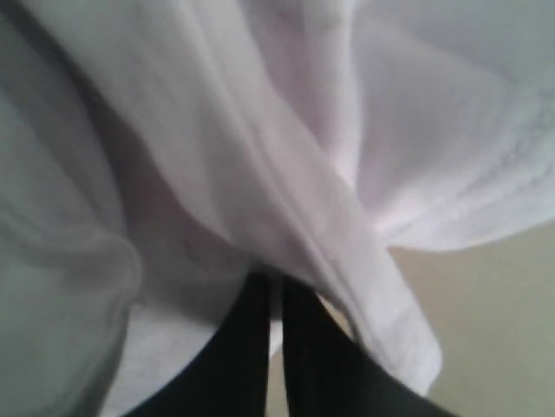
Can you tell how far the surface at (349,124) is from the camera? Answer in a sentence. The camera is separated from the surface at (349,124) by 4.5 in.
Determine whether the surface at (335,92) is positioned at a distance of less than 7.9 in from the camera. Write 1 for yes and 0 for no. 1
Not the pixel distance, the real one: how far is the surface at (349,124) from the surface at (157,224)? Answer in a sentence. The segment joining the surface at (349,124) and the surface at (157,224) has a length of 2.4 in.
